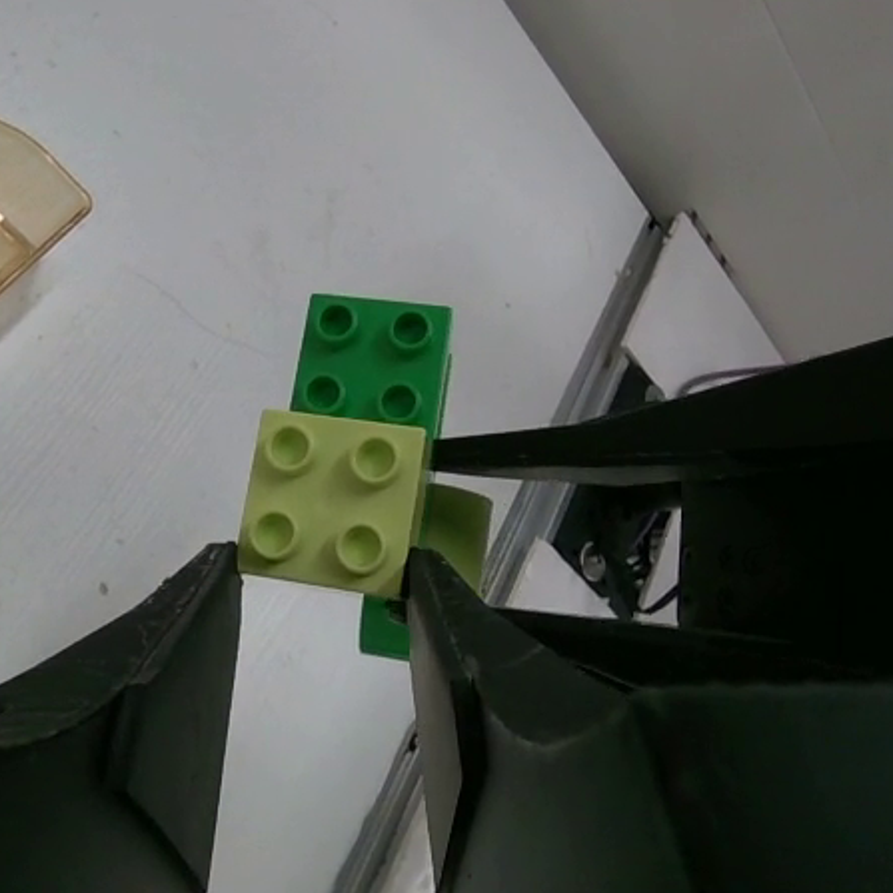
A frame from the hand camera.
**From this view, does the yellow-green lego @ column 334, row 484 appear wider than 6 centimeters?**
Nope.

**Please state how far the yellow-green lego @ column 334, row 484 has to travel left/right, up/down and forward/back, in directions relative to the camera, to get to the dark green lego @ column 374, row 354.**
Right 0.8 centimeters / up 2.7 centimeters / forward 2.2 centimeters.

